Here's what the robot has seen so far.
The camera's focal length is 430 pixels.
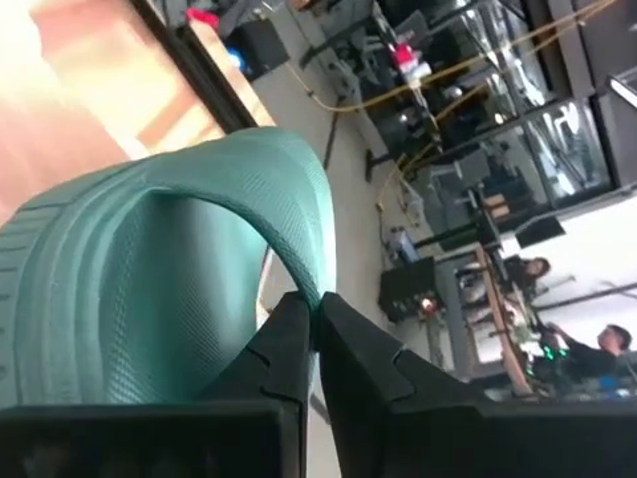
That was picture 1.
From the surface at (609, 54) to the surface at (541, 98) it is 0.63 m.
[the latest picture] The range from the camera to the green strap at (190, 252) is 0.13 m.
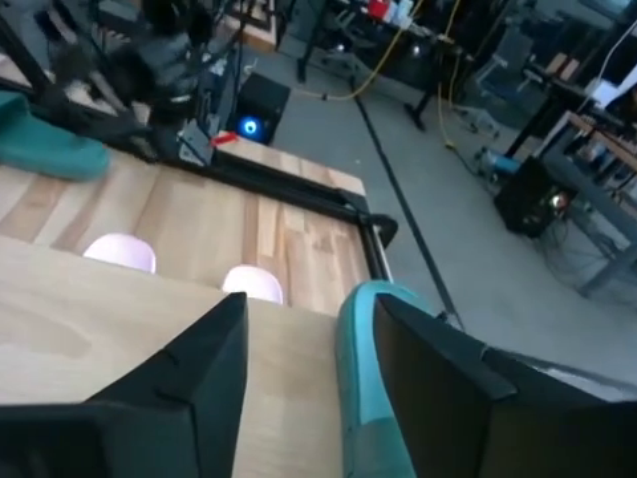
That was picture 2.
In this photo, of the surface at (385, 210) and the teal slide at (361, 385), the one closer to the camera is the teal slide at (361, 385).
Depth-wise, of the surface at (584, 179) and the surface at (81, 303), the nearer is the surface at (81, 303).
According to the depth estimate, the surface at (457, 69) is 4.79 m from the camera.
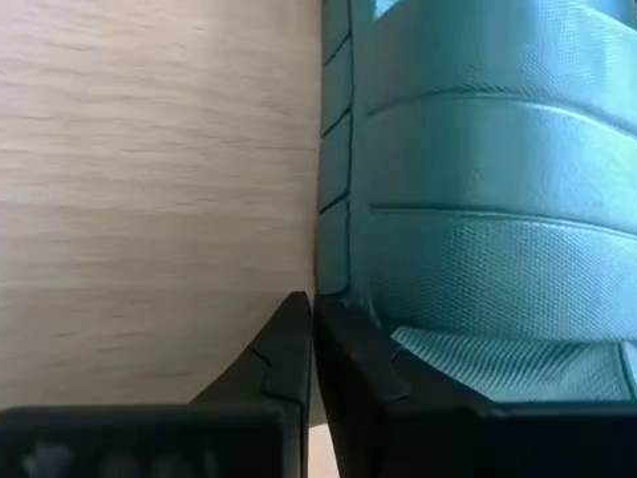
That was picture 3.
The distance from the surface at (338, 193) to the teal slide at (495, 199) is 0.04 m.
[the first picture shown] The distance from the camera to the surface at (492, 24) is 4.18 m.
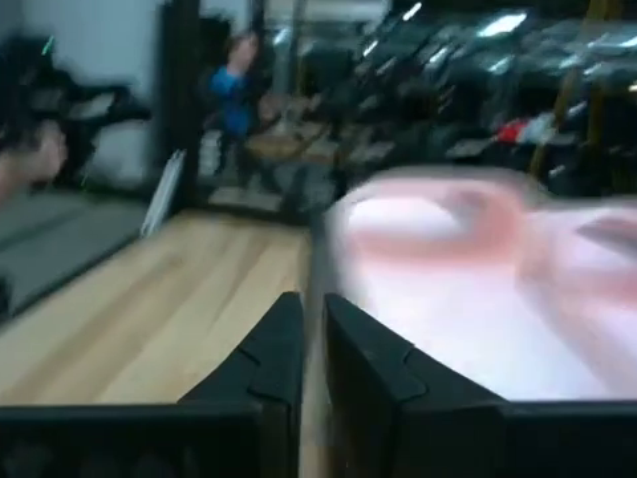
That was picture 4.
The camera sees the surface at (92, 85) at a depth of 0.78 m.
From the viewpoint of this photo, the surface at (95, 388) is 0.34 m away.
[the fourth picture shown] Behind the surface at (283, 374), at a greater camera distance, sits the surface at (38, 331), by 0.33 m.
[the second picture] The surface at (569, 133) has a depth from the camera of 3.52 m.
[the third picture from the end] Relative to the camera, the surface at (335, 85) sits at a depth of 4.44 m.
